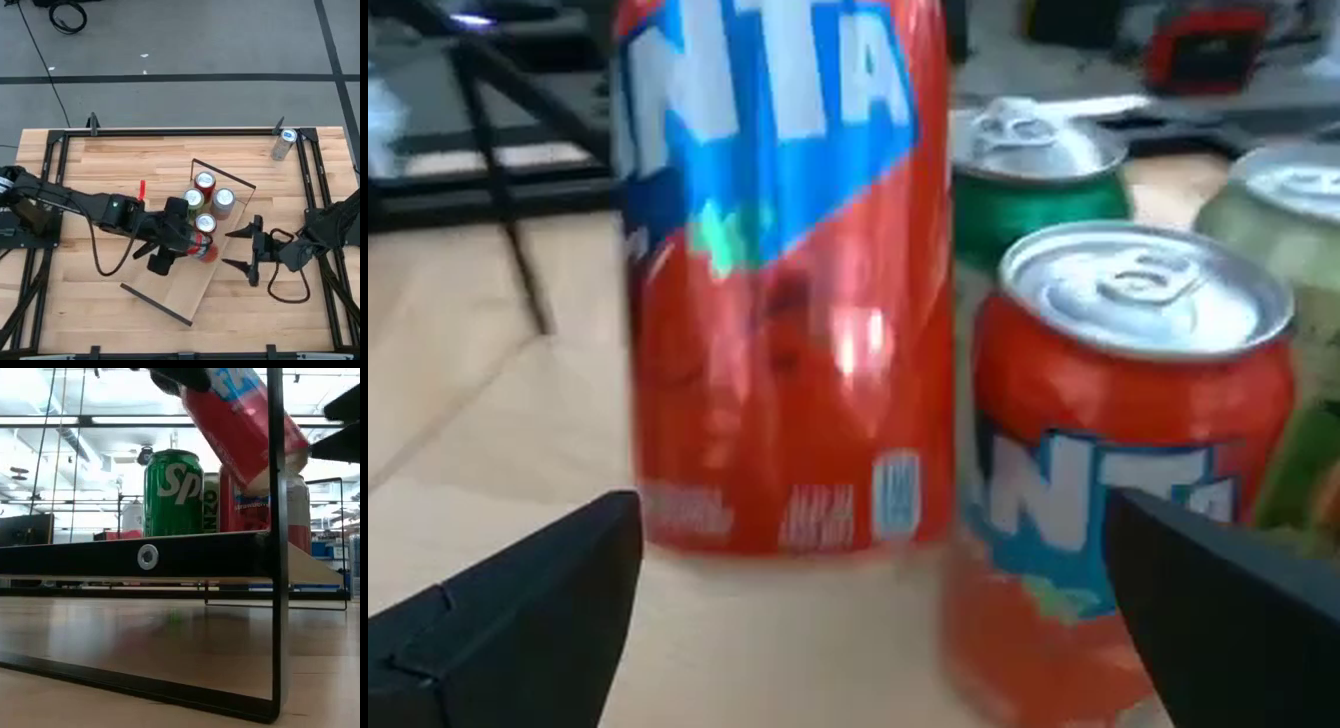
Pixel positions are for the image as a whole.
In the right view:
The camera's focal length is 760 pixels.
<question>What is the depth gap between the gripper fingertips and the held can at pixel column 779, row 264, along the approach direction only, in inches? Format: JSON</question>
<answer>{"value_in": 1.4}</answer>
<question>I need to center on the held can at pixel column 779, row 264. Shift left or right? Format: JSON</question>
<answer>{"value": "left"}</answer>
